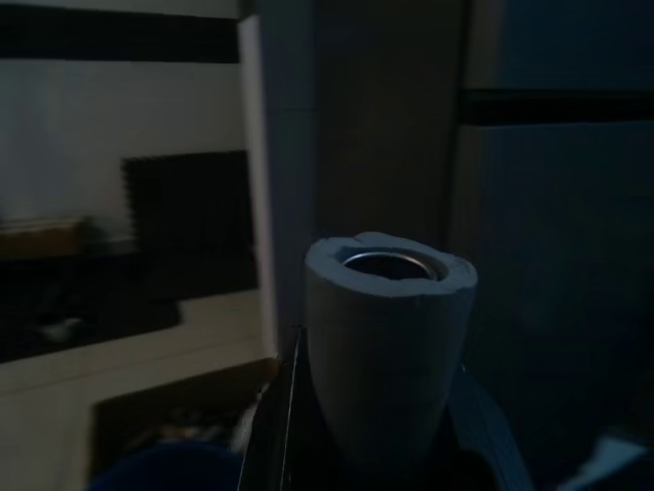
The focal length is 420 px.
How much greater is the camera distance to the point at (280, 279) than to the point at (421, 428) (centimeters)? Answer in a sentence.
The point at (280, 279) is more remote from the camera than the point at (421, 428) by 104.6 centimetres.
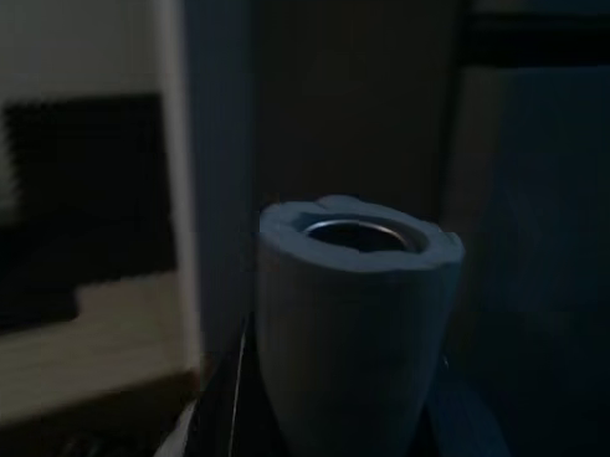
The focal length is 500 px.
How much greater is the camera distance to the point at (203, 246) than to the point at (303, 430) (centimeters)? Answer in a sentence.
The point at (203, 246) is more remote from the camera than the point at (303, 430) by 93.0 centimetres.
